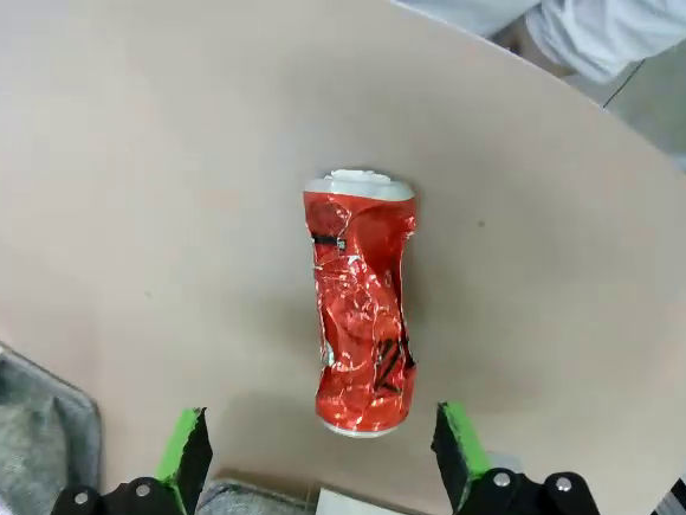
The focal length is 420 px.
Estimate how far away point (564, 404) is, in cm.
24.1
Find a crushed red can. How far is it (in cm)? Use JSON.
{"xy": [360, 212], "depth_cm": 17.5}
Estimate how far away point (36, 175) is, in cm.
23.1
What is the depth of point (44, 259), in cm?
24.7
